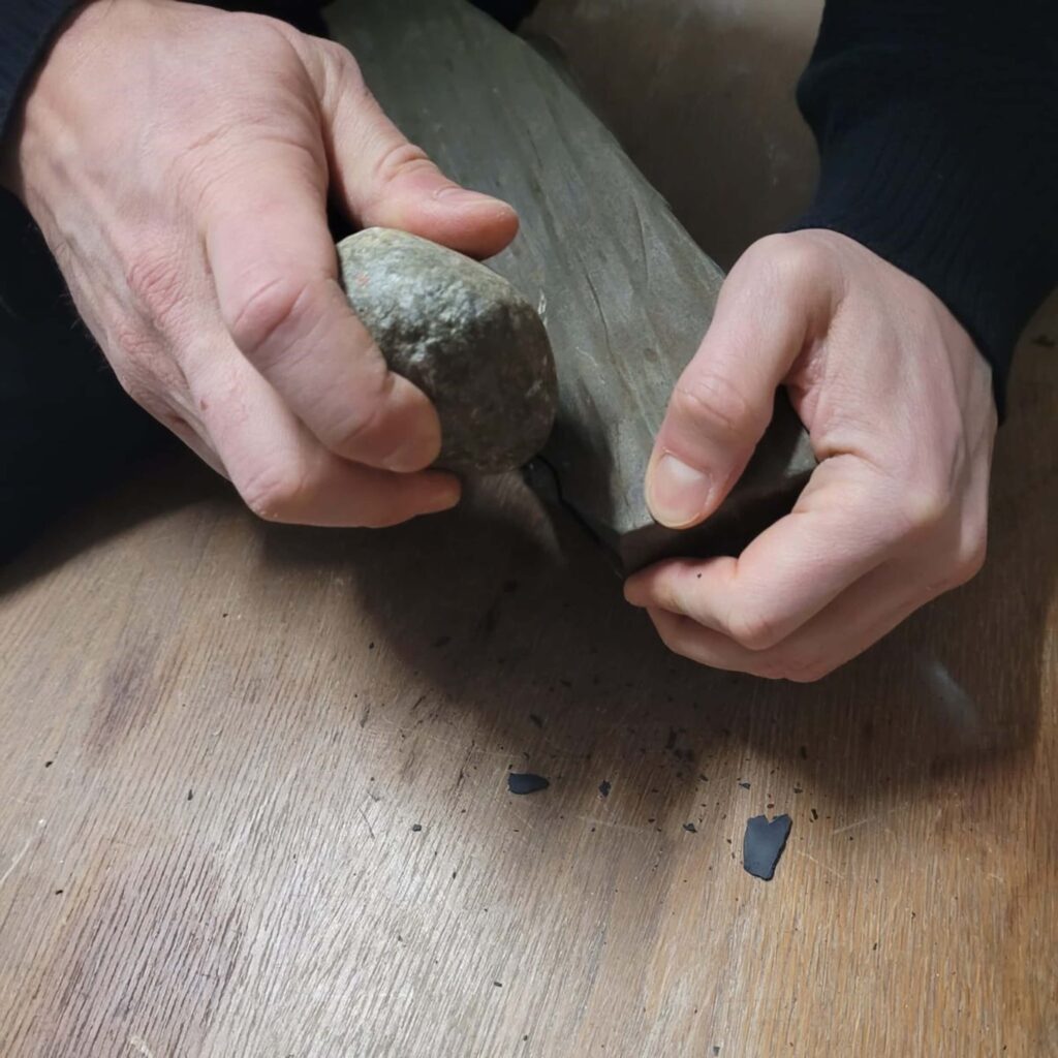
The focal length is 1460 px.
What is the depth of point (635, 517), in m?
0.346
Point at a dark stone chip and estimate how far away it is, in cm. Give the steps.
Location: (764, 844)
Endpoints: (753, 876), (776, 816)
Span in pixels = √((776 − 753)² + (876 − 816)²) = 64 px
Real span ≈ 1.6 cm
Depth = focal length × real span ÷ span in pixels = 1460 × 1.6 ÷ 64 = 36.5 cm
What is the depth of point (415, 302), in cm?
31.2
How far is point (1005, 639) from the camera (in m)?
0.389
